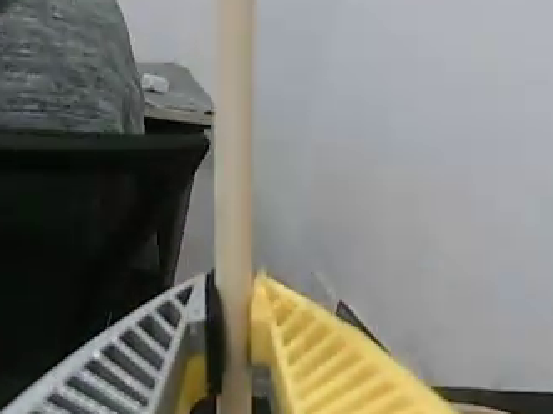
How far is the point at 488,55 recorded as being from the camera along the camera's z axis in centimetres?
117.5

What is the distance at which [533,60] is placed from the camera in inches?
42.53

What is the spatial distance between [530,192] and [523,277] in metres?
0.119

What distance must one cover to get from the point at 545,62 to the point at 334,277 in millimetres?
689

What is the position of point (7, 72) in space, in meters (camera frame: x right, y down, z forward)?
(-0.217, -0.108, 0.603)

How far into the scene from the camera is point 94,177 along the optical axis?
2.009ft

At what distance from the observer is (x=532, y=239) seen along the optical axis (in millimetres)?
1059

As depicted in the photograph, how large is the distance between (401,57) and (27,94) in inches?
36.37

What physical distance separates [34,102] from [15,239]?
114 mm

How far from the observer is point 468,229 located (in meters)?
1.190

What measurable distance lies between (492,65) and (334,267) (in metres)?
0.592

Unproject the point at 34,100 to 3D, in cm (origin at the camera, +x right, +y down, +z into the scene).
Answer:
(-20.1, -8.8, 62.2)

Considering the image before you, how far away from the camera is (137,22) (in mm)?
1788

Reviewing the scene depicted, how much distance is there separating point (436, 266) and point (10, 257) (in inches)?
31.90

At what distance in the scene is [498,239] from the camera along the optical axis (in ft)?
3.689

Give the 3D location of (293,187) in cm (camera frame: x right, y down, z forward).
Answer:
(4.0, -4.6, 181.9)

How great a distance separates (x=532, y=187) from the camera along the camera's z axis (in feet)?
3.498

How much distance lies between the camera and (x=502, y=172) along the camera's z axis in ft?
3.696
